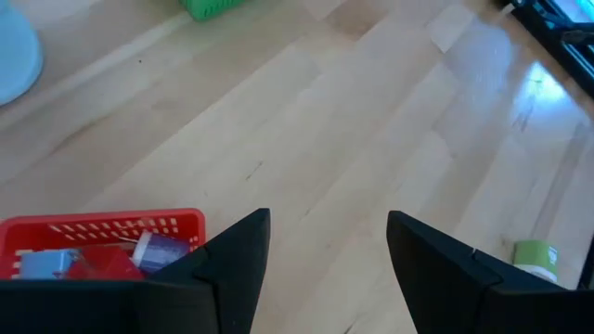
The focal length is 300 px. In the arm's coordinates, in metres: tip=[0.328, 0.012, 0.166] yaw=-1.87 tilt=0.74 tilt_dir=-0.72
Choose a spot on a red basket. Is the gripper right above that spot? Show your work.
Red basket: pixel (33, 233)
Where the gripper would land: (242, 248)
Error right in the picture ≈ -0.135 m
Error up in the picture ≈ 0.003 m
Picture right, in the arm's axes = (cos(yaw), sin(yaw)) = (cos(-1.87), sin(-1.87)) = (-0.295, -0.956)
Picture up, in the arm's axes = (-sin(yaw), cos(yaw)) = (0.956, -0.295)
Move = error right · picture right + error up · picture up = -0.135 · (-0.295, -0.956) + 0.003 · (0.956, -0.295) = (0.043, 0.128) m
Goal = tip + move = (0.328, 0.012) + (0.043, 0.128) = (0.371, 0.140) m
Length of the move = √(0.043² + 0.128²) = 0.135 m
Lined up (within 0.02 m)? 0.135 ≥ 0.02, so no
